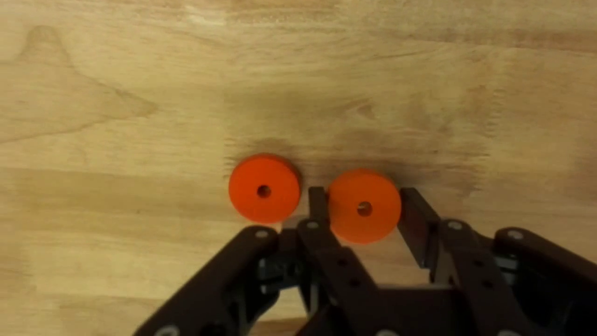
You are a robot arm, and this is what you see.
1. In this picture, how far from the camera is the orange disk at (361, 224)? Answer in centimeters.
Roughly 16.1 cm from the viewpoint.
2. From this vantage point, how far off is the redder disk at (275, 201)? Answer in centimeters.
17.1 cm from the camera.
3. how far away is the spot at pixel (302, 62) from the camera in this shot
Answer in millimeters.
The spot at pixel (302, 62) sits about 160 mm away.
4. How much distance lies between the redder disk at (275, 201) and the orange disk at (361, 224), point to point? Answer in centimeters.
Best guess: 4.4 cm.
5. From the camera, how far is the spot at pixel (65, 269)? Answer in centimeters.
About 19.5 cm.
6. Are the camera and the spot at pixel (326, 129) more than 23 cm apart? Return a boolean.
False
